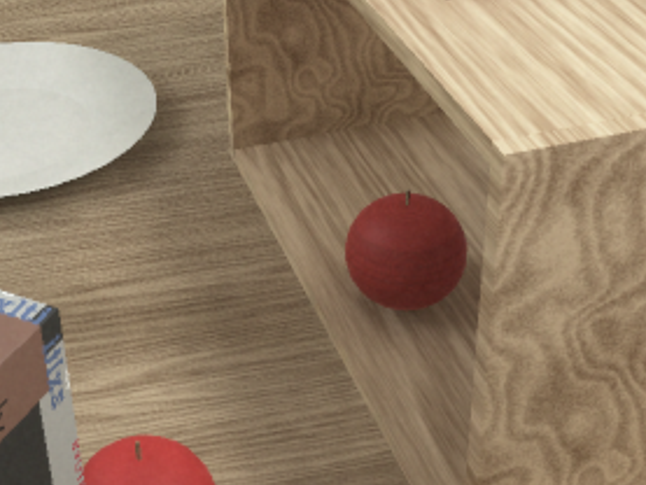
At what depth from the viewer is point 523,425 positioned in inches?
23.34

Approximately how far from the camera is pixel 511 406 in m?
0.584

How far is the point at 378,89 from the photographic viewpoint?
38.70 inches

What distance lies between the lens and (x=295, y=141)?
3.214 ft

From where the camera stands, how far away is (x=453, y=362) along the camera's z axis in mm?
770

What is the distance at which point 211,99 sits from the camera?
3.470 feet

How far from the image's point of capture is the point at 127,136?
38.43 inches
